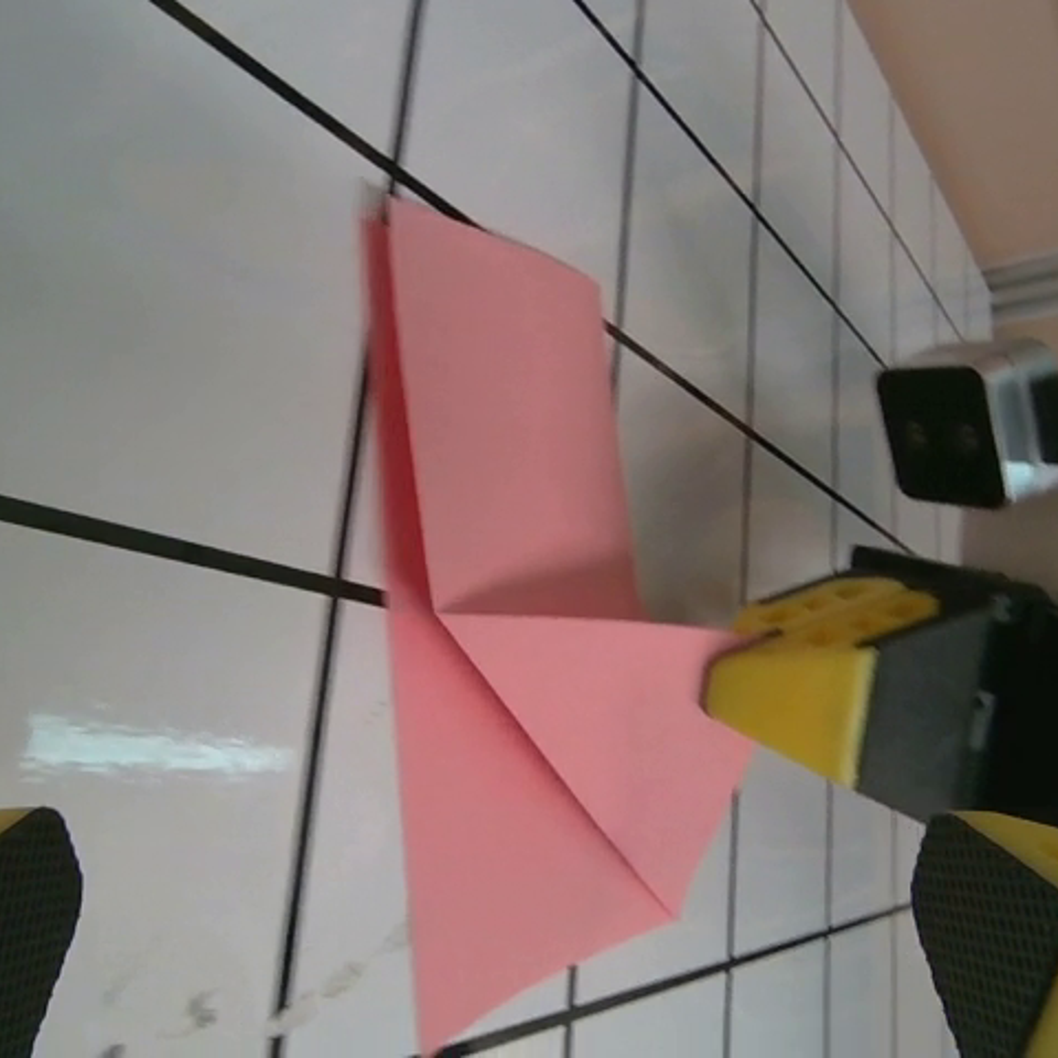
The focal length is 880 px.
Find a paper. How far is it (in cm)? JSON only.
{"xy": [567, 776], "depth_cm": 22.2}
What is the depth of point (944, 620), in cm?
21.0
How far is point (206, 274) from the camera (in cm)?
16.5
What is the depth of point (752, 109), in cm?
37.9
